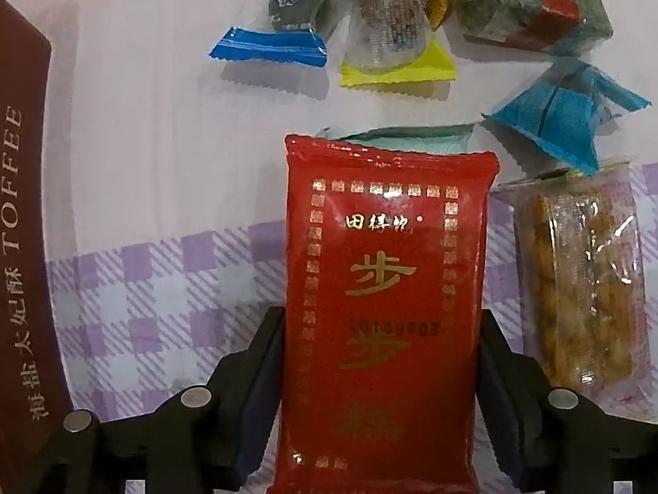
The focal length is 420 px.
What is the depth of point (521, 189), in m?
0.136
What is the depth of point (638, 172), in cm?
14.5
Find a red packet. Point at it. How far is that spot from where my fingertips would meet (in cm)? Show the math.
Where the fingertips would meet: pixel (375, 314), depth ≈ 13.1 cm
Red packet: pixel (384, 255), depth ≈ 9.5 cm
Forward = object depth - fingertip depth = 9.5 - 13.1 = -3.6 cm
Right of the fingertips ≈ 0.2 cm
Down from the fingertips ≈ -2.3 cm
Straight-line distance = sqrt(forward^2 + right^2 + down^2) = sqrt((-3.6)^2 + 0.2^2 + (-2.3)^2) = 4.3 cm
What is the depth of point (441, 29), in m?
0.148
